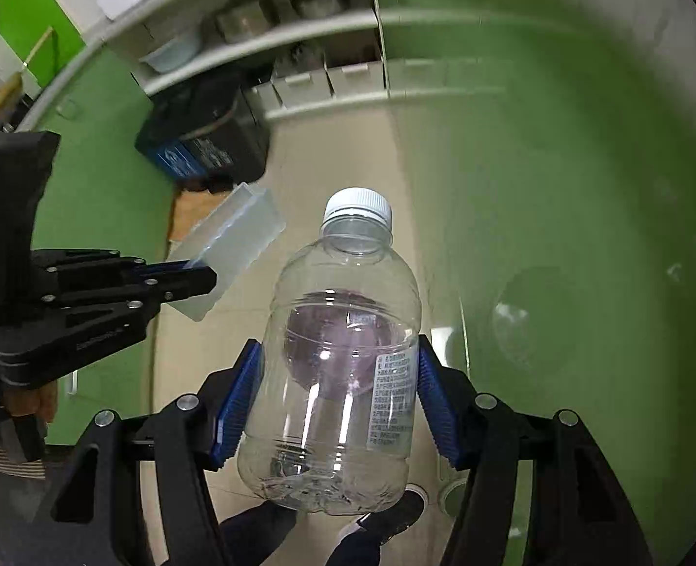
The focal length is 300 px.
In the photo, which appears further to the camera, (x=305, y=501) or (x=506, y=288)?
(x=506, y=288)

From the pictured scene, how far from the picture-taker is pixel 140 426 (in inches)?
2.55

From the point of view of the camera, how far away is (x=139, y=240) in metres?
0.862

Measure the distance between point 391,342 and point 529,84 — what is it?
5.70 inches

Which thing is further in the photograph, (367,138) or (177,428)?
(367,138)

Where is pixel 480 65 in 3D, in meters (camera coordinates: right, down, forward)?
(0.099, -0.155, 0.158)

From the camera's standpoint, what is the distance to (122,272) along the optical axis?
0.507 feet

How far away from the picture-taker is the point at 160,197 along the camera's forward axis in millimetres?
969

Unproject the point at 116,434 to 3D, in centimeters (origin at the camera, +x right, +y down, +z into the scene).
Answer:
(-5.9, 4.1, 5.3)

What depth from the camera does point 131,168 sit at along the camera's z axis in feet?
2.614

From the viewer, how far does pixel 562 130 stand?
95 millimetres

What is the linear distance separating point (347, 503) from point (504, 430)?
52 mm

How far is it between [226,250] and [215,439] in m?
0.154

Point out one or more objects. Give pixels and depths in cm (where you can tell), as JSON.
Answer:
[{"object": "empty clear plastic bottle", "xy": [339, 369]}, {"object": "white cap", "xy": [359, 205], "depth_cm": 13.0}]

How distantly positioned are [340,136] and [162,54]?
2.653 feet

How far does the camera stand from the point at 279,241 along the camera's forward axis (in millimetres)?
959

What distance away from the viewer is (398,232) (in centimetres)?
89.5

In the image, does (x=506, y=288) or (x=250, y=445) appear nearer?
(x=250, y=445)
